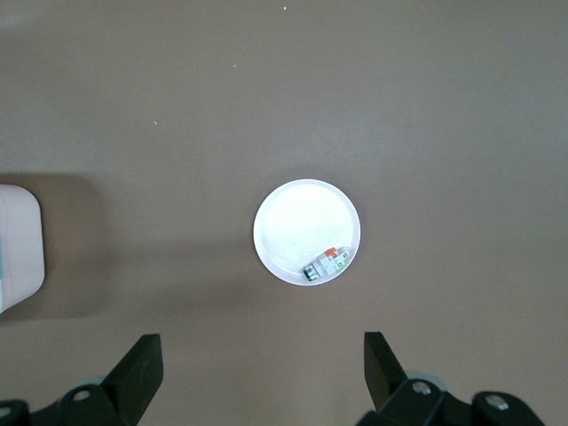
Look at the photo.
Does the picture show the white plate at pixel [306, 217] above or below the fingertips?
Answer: above
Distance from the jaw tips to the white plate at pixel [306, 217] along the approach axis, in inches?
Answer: 17.6
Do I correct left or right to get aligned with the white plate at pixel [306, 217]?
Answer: right
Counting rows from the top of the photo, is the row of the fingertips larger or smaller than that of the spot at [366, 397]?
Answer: smaller
